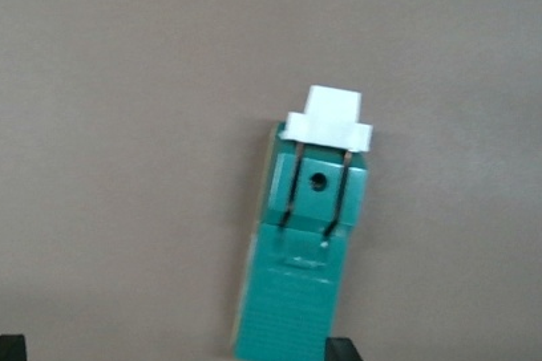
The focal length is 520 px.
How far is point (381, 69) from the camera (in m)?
0.284
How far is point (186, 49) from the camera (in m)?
0.287
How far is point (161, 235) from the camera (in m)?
0.279
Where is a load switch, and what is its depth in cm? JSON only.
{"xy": [303, 248], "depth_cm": 24.4}
